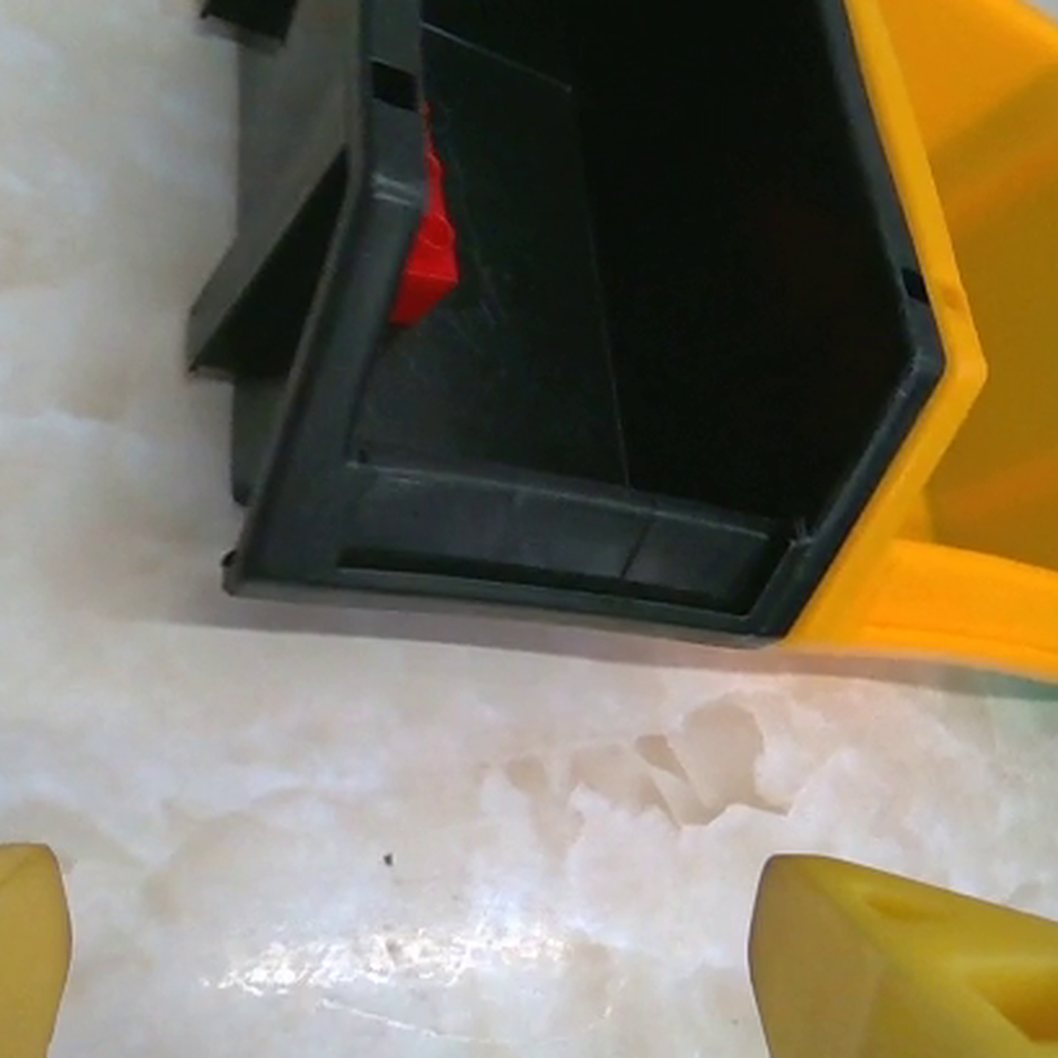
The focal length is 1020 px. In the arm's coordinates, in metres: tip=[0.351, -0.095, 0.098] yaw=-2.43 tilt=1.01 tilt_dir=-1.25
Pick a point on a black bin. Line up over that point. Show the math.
Black bin: at (523, 536)
Going straight down, the gripper lands at: (132, 944)
Error right in the image ~ 0.047 m
Error up in the image ~ 0.065 m
Image right, in the arm's axes = (cos(yaw), sin(yaw)) = (cos(-2.43), sin(-2.43)) = (-0.757, -0.653)
Image up, in the arm's axes = (-sin(yaw), cos(yaw)) = (0.653, -0.757)
Move = error right * image right + error up * image up = 0.047 * (-0.757, -0.653) + 0.065 * (0.653, -0.757) = (0.007, -0.080) m
Goal = tip + move = (0.351, -0.095) + (0.007, -0.080) = (0.358, -0.175) m
Length of the move = sqrt(0.007**2 + (-0.080)**2) = 0.080 m
Lined up already (within 0.02 m)? 0.080 >= 0.02, so no
